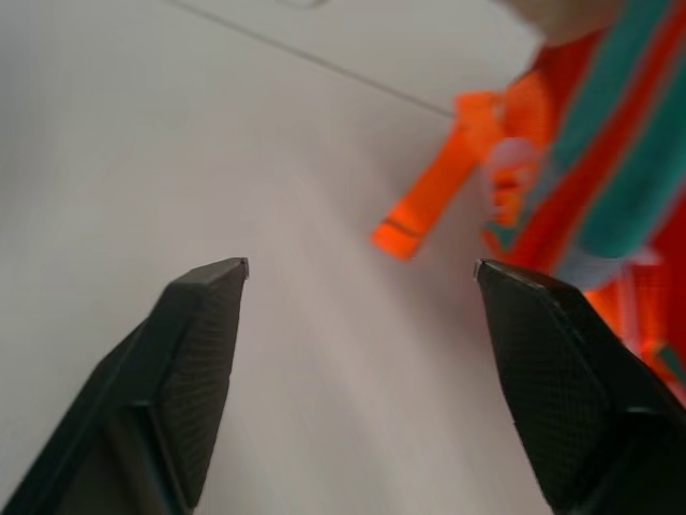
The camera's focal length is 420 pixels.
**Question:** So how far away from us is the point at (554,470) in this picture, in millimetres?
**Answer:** around 67 mm

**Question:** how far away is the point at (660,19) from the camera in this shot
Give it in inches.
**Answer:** around 3.9 in

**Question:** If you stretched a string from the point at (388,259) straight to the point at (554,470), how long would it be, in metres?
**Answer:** around 0.181 m

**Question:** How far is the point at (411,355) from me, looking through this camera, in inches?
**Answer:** around 8.0 in

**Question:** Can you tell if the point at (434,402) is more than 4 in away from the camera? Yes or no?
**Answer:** yes

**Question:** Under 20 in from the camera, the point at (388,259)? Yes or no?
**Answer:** yes

